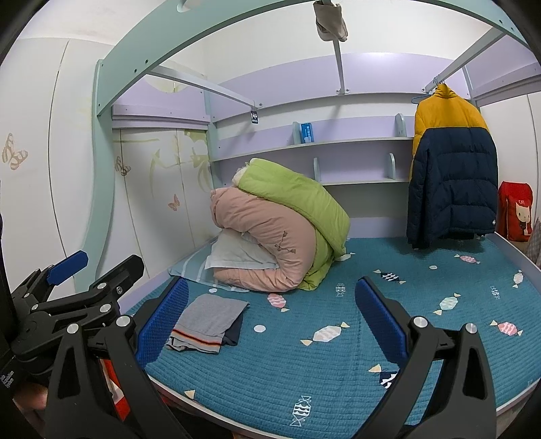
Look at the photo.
* **farther from camera (point (197,118) vs point (255,202)):** Point (197,118).
* **distant one of point (318,65), point (440,222):** Point (318,65).
* **point (395,110) depth (from camera):** 99.2 centimeters.
* **camera range gap point (304,143) over point (101,186):** 49.6 centimeters.
